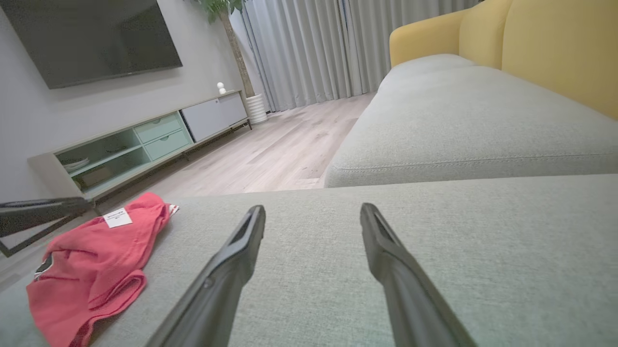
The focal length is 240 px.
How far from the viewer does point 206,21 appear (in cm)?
283.7

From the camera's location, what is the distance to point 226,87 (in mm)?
3095

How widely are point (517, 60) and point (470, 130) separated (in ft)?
2.689

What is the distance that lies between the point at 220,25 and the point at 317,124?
6.620 ft

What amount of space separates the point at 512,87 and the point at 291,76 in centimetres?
343.9

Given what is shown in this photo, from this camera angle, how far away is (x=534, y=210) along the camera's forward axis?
0.210 m

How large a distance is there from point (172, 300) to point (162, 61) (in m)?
2.742

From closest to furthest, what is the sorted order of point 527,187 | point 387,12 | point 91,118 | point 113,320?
point 113,320 < point 527,187 < point 91,118 < point 387,12

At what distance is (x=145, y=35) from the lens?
2076mm

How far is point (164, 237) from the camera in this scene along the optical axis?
0.332m

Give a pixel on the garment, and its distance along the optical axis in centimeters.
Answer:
(91, 270), 23.2 centimeters

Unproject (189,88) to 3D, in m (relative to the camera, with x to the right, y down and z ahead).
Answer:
(-1.319, -1.153, 2.589)

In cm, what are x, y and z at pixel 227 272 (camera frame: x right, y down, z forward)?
(-2.6, 2.5, 7.4)

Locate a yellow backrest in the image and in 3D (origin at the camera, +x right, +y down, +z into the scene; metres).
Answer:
(555, 43), at (0.710, -0.433, 0.641)

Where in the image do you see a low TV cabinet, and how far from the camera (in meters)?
(144, 139), 1.871 meters

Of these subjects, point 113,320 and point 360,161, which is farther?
point 360,161

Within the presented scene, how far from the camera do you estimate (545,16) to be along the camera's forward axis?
2.259ft

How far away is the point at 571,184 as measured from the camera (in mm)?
239

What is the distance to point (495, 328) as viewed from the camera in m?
0.132

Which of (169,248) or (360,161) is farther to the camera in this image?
(360,161)
